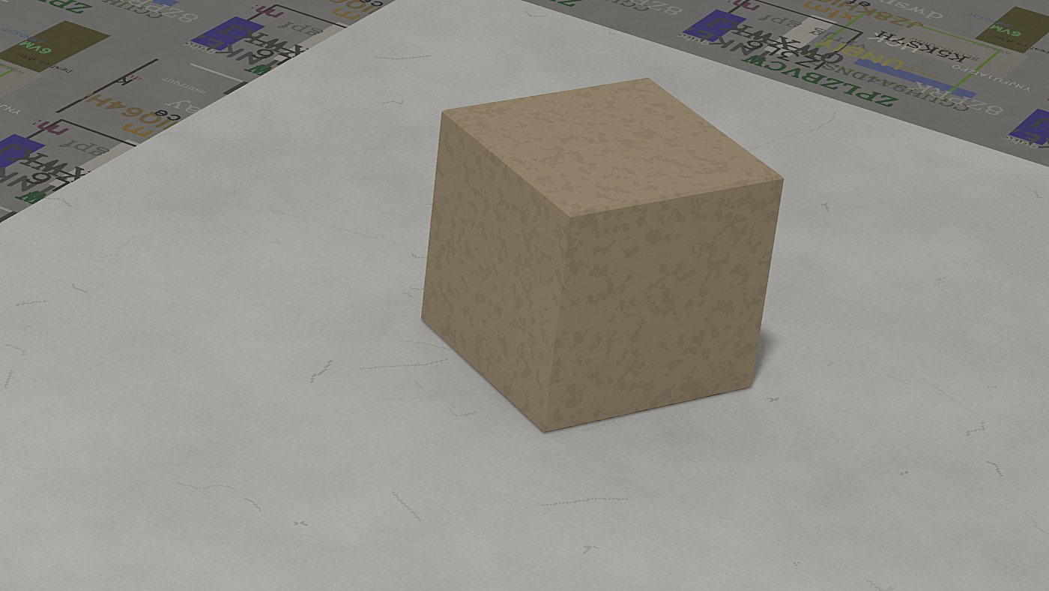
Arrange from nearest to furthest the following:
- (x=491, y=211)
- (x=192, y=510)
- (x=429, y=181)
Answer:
1. (x=192, y=510)
2. (x=491, y=211)
3. (x=429, y=181)

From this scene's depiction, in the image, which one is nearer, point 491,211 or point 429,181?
point 491,211

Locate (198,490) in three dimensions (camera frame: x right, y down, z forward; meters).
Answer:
(-0.079, 0.047, 0.781)

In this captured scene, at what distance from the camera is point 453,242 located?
2.771 feet

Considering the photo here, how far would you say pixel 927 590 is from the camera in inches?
30.50

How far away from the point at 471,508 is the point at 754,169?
117 mm

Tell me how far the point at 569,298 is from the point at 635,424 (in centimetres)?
4.5

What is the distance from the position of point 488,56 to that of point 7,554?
0.329 m

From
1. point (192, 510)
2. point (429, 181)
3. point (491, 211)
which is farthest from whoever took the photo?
point (429, 181)

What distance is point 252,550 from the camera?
0.759 m

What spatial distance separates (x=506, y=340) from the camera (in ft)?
2.721

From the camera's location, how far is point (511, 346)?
2.715ft

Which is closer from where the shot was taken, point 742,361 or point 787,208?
point 742,361

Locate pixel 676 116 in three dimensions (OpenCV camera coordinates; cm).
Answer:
(4.0, -4.7, 84.9)

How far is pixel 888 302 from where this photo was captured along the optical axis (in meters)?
0.905

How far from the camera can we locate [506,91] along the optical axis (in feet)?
3.295

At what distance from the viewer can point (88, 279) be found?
869 mm

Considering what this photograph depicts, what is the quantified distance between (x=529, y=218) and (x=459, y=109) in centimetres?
4.5

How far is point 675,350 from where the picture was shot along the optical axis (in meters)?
0.832

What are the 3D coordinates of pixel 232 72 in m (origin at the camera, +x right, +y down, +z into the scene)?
(-0.260, -0.198, 2.874)

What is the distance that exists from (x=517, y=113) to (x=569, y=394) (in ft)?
0.251

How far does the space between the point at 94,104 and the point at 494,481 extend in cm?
203.2

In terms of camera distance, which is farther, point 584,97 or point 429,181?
point 429,181
